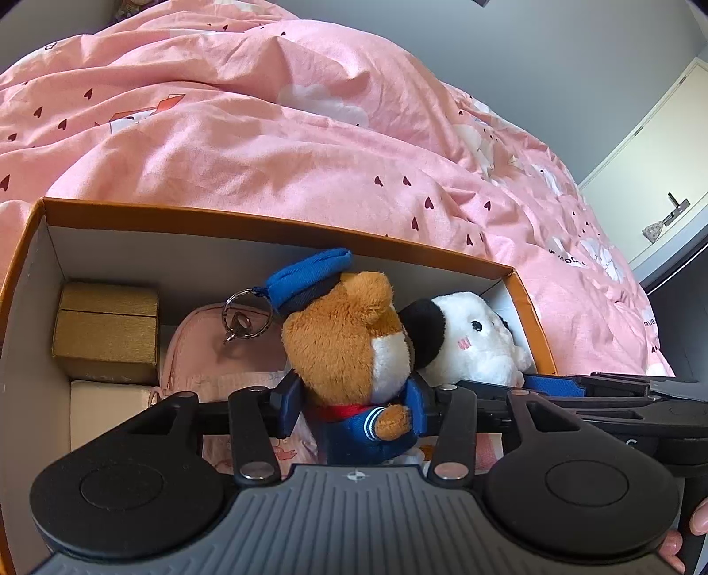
> Depth of the bear @ (349, 349) from the viewer in millimeters? A rough figure will do.
123
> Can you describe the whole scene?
A black gripper reaches into an open box with a pale interior and a brown rim, which holds plush toys, small boxes and a pink pouch. Behind it is rumpled pink bedding printed with small dark hearts and white shapes. A grey wall and a white door are in the background.
> The gold box @ (105, 333) and the pink pouch @ (207, 349): how much farther off is the second one in millimeters? A rough figure will do.
30
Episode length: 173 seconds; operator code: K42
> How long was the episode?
The episode was 173 seconds long.
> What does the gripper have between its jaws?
A brown plush toy in blue clothes
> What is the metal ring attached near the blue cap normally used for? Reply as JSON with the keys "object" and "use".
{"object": "metal key ring", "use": "holding keys or attaching a charm to a bag"}
